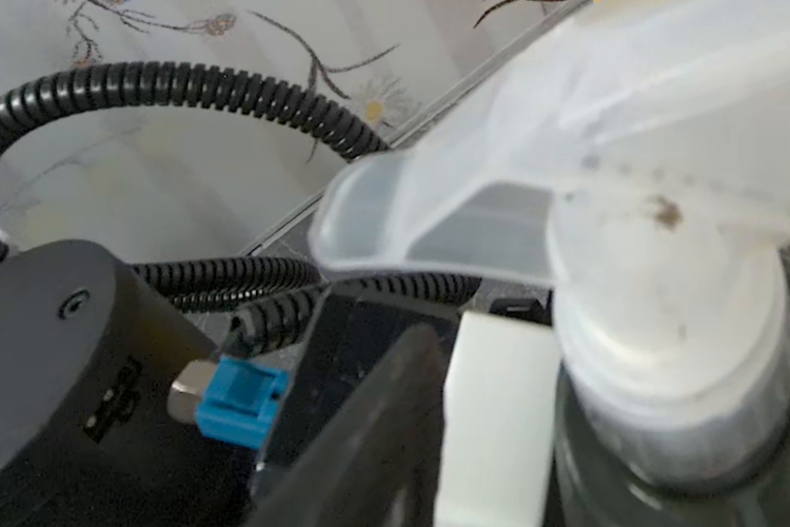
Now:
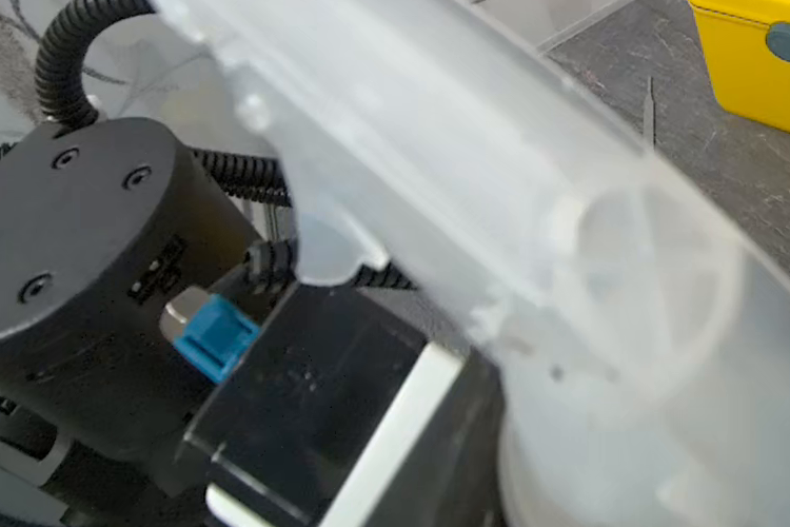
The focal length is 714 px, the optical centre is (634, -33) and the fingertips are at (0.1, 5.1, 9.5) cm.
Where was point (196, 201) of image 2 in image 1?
[145, 318]
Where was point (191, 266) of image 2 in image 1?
[149, 386]
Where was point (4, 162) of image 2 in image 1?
out of view
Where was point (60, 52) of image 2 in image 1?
out of view
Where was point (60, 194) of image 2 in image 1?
out of view
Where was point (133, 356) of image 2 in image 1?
[96, 501]
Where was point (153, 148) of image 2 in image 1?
[88, 269]
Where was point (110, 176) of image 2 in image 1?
[40, 309]
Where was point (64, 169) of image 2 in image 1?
out of view
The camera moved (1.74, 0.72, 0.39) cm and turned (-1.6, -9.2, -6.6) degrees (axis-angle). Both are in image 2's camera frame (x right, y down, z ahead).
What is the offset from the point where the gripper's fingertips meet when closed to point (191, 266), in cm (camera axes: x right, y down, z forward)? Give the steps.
Match in image 1: (149, 386)
Lens distortion: small
Corrected for the turn = (149, 386) rotated by (1.6, 9.2, 6.6) degrees = (269, 277)
Disparity in x = 269 - 191 = 78 px
Pixels from centre = 269 - 634 = -365 px
Depth = (focal length * move right - pixels from centre * move ahead) / disparity = (714 * 1.74 - (-365) * 0.39) / 78 = (1242.36 - (-142.35)) / 78 = 1384.71 / 78 = 17.8 cm
Right of the camera ~ -11.1 cm
Down from the camera ~ 6.9 cm
From the fingertips = (right, down, depth) - fingertips = (-11.1, 6.9, 17.8) - (0.1, 5.1, 9.5) = (-11.2, 1.8, 8.3) cm
Is that point where the fingertips would close? no
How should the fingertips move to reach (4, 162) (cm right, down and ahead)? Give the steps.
Match in image 1: out of view, so can't triangulate
Depth by eye ~ 18.2 cm
Right of the camera ~ -16.1 cm
Down from the camera ~ 4.7 cm
From the fingertips = (right, down, depth) - fingertips = (-16.1, 4.7, 18.2) - (0.1, 5.1, 9.5) = (-16.2, -0.4, 8.7) cm
Is that point where the fingertips would close? no
